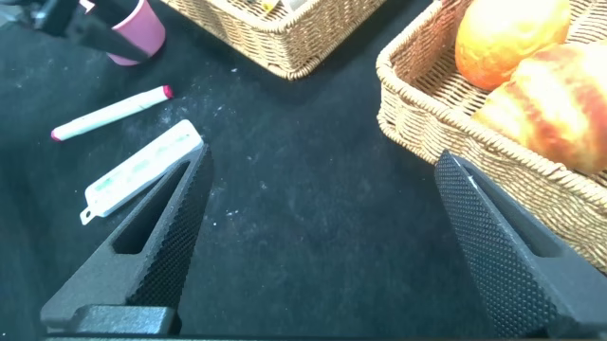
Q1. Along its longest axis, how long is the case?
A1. 0.147 metres

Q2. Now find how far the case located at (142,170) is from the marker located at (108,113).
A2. 0.109 metres

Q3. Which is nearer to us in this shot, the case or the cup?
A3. the case

